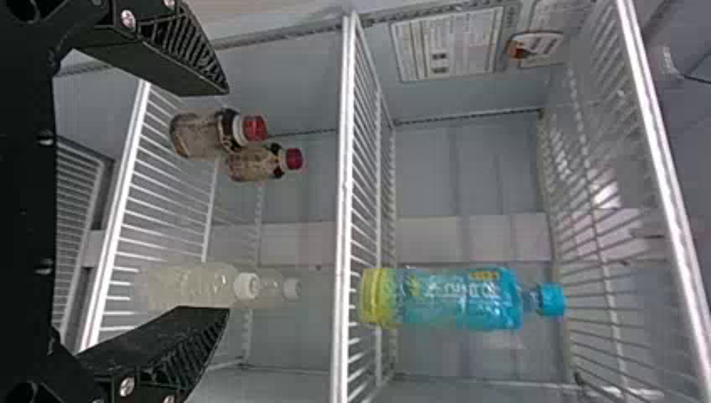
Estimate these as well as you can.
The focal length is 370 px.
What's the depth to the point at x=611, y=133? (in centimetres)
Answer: Roughly 40.9 centimetres
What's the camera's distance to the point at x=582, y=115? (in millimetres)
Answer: Roughly 480 millimetres
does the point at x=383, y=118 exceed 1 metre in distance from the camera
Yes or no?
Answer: No
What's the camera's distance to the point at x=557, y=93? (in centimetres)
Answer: Roughly 57.4 centimetres
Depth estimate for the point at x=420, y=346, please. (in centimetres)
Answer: Roughly 65.8 centimetres
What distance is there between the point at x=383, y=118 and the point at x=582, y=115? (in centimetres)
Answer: Roughly 31.2 centimetres
